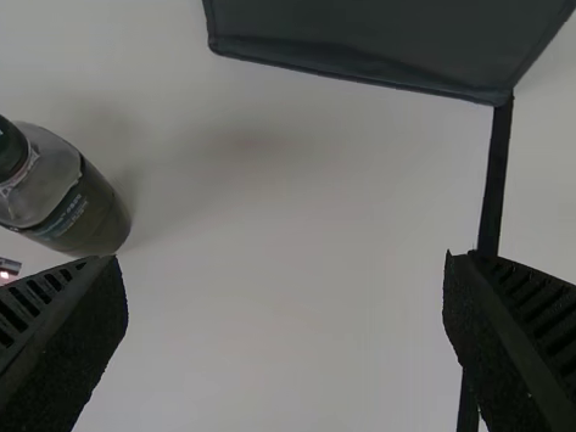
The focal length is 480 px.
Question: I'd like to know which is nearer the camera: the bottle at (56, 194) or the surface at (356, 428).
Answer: the bottle at (56, 194)

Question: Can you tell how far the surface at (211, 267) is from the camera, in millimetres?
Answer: roughly 413 mm

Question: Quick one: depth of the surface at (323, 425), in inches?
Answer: roughly 14.6 in

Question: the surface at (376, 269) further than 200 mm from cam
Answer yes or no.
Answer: yes

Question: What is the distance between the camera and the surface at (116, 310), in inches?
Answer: roughly 4.5 in

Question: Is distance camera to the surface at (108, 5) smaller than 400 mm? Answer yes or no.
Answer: no

